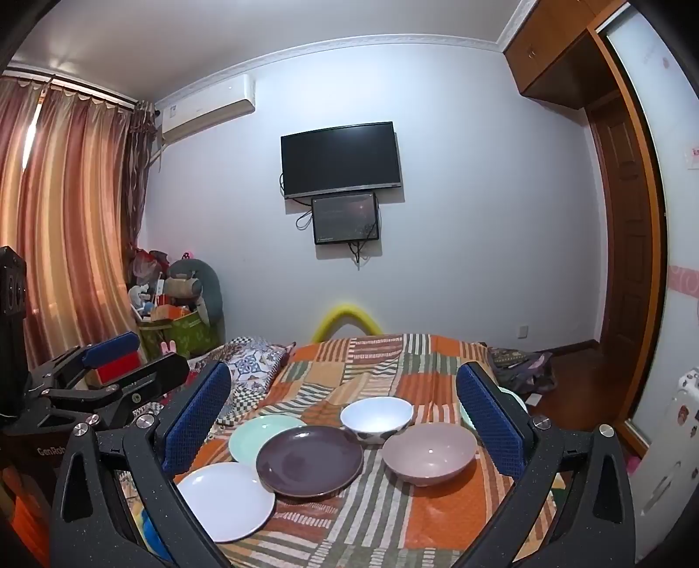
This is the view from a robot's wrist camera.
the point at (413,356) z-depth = 86.6 centimetres
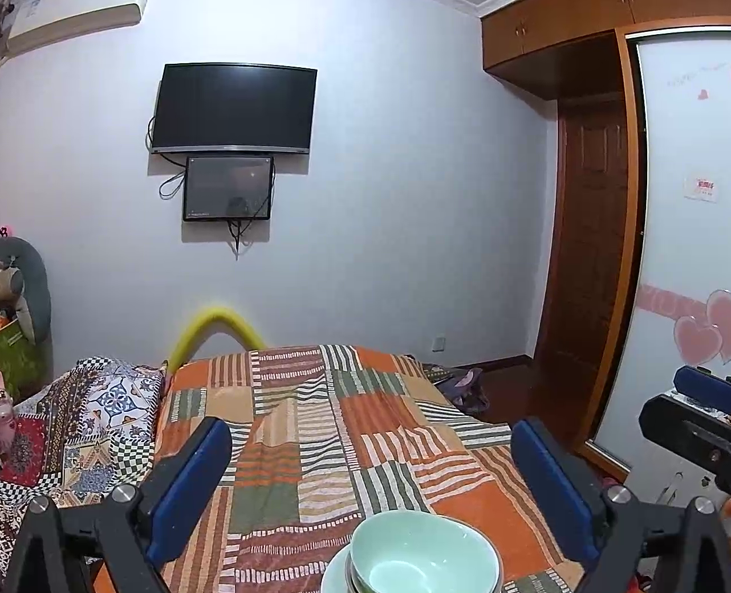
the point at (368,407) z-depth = 74.8 centimetres
